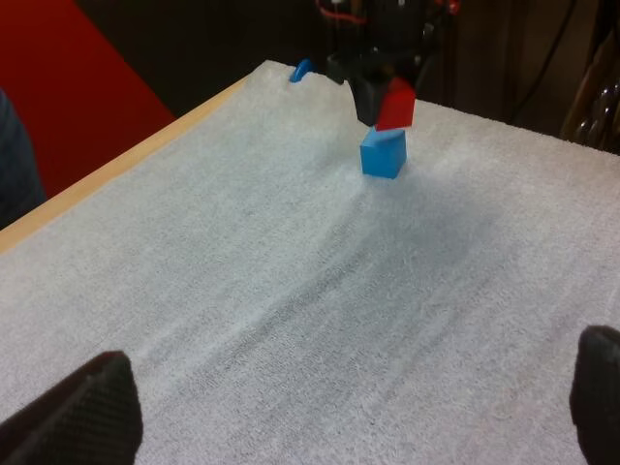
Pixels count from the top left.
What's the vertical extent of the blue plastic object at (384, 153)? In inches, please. 1.2
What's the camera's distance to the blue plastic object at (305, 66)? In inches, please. 31.9
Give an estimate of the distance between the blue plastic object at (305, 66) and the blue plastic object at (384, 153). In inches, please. 10.4
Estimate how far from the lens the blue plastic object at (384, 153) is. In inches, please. 24.0
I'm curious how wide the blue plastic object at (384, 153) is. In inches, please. 2.0
